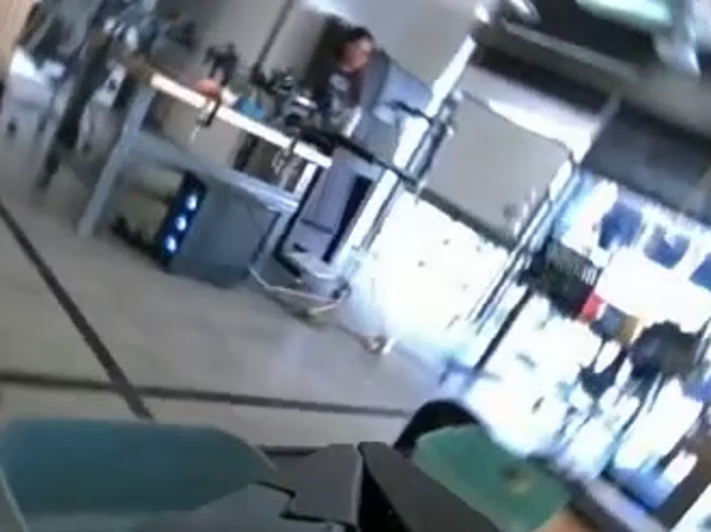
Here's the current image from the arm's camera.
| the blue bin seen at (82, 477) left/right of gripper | left |
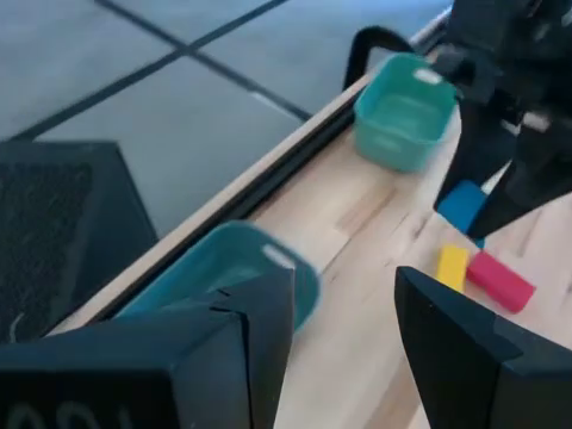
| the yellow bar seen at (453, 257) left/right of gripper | right |
